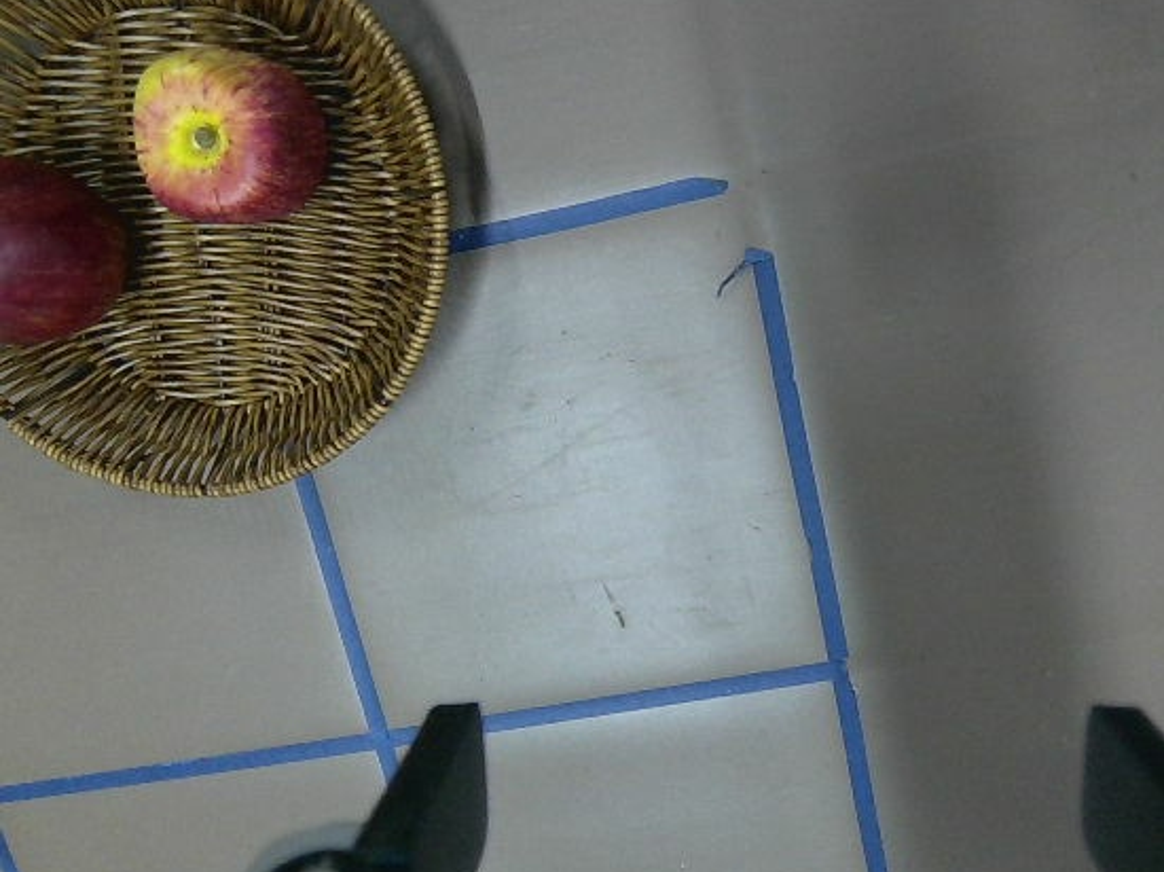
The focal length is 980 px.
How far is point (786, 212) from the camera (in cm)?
43.0
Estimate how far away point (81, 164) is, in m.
0.45
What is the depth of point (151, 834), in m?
0.53
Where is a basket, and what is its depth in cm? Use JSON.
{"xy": [382, 327], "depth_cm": 44.5}
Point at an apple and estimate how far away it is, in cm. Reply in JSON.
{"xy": [229, 132], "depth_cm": 37.4}
